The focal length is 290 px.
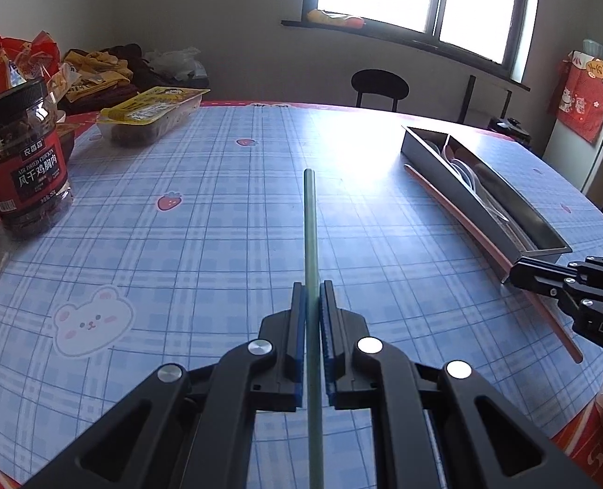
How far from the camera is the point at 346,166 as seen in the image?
345 mm

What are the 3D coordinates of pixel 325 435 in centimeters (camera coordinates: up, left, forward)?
(-9.9, -1.1, 12.4)

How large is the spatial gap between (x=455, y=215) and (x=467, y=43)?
165.5cm

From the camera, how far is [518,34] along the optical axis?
1.055m

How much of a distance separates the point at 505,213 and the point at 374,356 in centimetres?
31.3

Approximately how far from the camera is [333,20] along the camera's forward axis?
0.951 metres

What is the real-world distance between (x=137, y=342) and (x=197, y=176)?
198 mm

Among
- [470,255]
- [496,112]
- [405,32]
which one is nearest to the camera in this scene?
[470,255]

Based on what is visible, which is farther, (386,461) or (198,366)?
(198,366)

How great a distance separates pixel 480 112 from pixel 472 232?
1.589m

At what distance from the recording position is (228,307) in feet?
0.586

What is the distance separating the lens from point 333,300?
0.358 feet

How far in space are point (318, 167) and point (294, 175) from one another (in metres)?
0.038

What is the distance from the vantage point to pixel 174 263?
0.200 m

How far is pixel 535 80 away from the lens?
1159 millimetres

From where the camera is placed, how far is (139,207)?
244 mm

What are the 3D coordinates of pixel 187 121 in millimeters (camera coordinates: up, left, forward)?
(201, 192, 421)

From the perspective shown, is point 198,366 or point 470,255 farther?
point 470,255

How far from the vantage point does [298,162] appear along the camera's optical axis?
33.9 centimetres

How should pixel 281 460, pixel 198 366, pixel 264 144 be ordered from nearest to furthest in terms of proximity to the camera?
1. pixel 281 460
2. pixel 198 366
3. pixel 264 144

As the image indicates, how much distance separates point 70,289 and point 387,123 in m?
0.564

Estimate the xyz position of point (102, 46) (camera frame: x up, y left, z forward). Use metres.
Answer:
(0.766, 0.817, 0.733)

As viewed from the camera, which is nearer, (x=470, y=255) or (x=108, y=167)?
(x=470, y=255)
